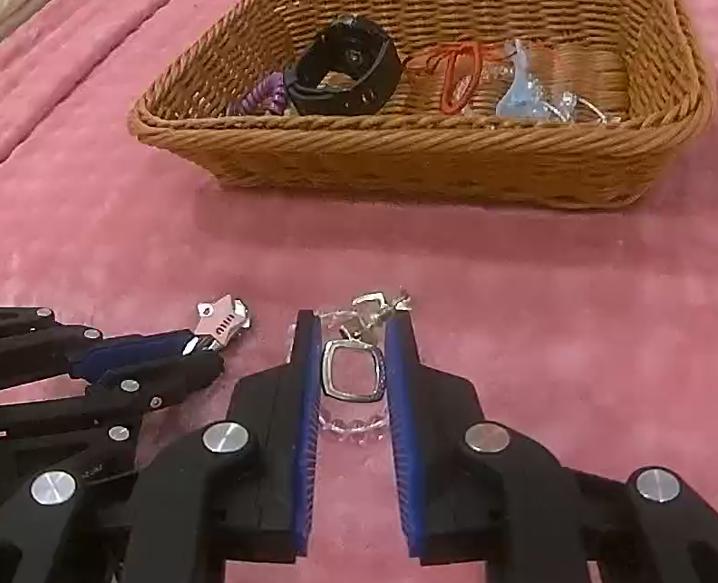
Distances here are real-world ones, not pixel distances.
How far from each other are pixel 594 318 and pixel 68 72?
545 millimetres

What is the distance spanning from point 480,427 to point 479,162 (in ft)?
0.520

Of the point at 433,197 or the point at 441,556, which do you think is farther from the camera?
the point at 433,197

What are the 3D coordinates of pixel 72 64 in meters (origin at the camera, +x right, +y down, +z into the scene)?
(-0.309, -0.230, 0.504)

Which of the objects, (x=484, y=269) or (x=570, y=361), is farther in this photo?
(x=484, y=269)

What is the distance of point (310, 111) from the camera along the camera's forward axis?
0.893 feet

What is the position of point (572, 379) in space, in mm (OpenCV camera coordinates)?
(76, 34, 191)

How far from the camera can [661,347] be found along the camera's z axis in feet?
0.612

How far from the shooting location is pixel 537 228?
0.781 ft

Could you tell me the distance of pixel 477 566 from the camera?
0.526 feet

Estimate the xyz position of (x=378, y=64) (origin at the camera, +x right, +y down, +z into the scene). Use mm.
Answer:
(10, -113, 264)

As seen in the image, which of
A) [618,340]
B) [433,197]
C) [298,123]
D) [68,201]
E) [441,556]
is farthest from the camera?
[68,201]

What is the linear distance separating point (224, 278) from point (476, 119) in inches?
5.62

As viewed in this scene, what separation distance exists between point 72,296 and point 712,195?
33.7 centimetres

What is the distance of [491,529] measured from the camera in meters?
0.072

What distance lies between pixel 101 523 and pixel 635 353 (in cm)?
18.3

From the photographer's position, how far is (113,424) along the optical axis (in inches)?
6.91

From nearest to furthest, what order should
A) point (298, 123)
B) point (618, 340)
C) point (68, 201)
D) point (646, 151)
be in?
point (646, 151) → point (618, 340) → point (298, 123) → point (68, 201)

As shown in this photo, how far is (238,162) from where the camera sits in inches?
10.92

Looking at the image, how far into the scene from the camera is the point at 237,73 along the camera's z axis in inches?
13.30

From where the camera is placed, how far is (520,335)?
0.208 m

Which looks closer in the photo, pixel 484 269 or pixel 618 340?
pixel 618 340

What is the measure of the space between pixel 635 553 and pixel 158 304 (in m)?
0.247
